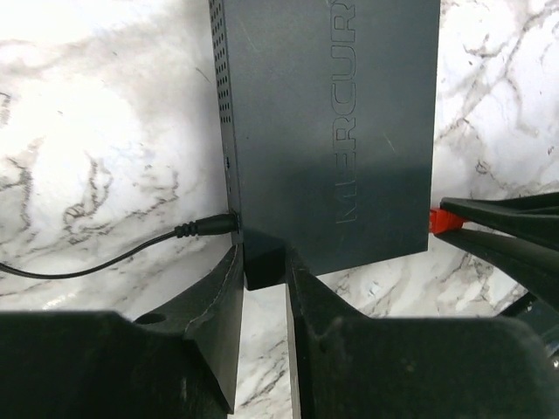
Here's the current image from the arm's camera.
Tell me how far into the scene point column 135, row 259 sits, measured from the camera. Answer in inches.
6.0
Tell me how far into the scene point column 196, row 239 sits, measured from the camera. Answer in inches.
6.3
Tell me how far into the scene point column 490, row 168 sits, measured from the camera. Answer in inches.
8.9
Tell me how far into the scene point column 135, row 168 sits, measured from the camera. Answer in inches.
5.7
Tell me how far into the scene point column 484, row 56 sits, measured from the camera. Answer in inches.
8.0
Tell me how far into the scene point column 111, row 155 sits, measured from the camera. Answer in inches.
5.5
